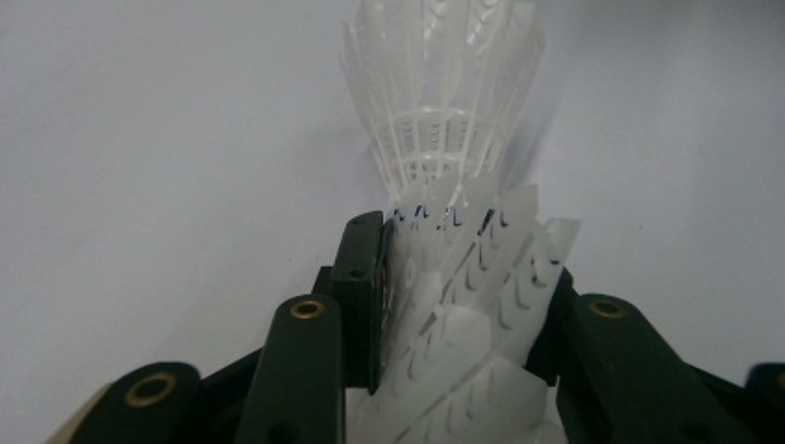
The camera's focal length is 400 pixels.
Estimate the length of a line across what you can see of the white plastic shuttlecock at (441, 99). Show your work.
Real size ~ 4.7 cm
Opposite edges: (354, 99), (523, 99)
Apparent size = 523 - 354 = 169 px
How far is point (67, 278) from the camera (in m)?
0.140
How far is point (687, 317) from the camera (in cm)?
11.0
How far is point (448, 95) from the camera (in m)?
0.099
